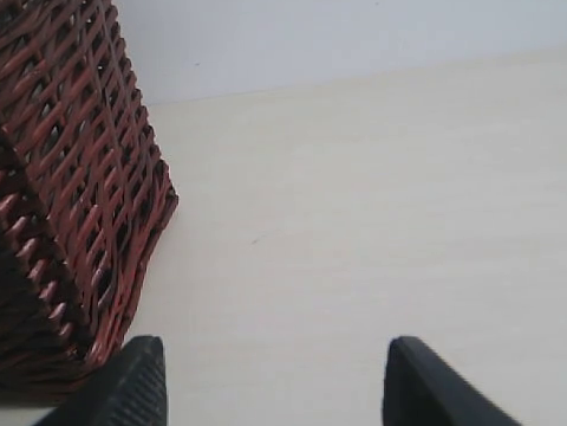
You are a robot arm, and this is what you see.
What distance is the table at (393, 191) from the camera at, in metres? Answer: 0.485 m
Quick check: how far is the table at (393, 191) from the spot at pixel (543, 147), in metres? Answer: 0.139 m
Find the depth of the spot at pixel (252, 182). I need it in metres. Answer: 0.530 m
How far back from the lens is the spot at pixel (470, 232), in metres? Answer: 0.428 m
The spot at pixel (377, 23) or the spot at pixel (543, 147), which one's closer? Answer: the spot at pixel (543, 147)
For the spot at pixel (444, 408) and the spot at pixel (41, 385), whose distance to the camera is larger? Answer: the spot at pixel (41, 385)
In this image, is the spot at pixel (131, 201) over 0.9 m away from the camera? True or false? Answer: false
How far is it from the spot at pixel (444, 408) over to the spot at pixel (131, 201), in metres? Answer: 0.371 m
